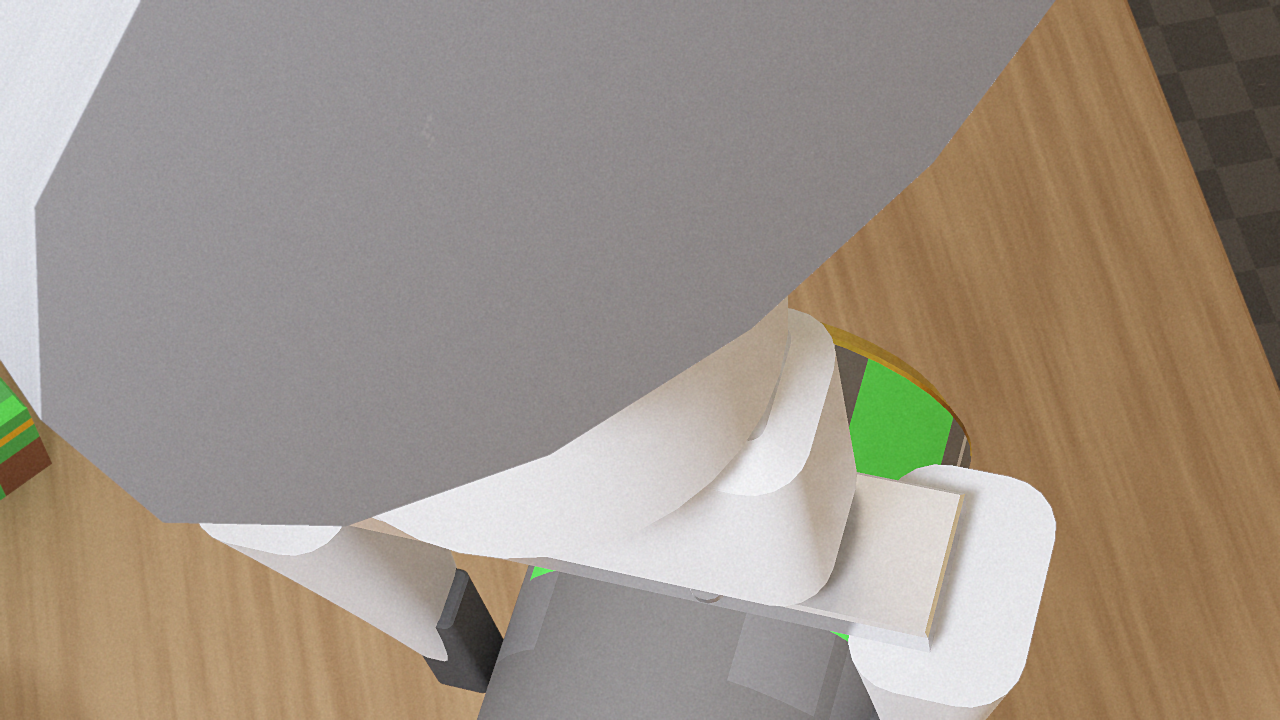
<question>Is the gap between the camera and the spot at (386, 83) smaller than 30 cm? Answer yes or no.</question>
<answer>Yes.</answer>
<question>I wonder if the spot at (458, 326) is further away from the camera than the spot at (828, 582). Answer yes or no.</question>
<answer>No.</answer>
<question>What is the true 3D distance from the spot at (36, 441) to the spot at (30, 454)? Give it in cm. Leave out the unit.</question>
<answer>0.5</answer>
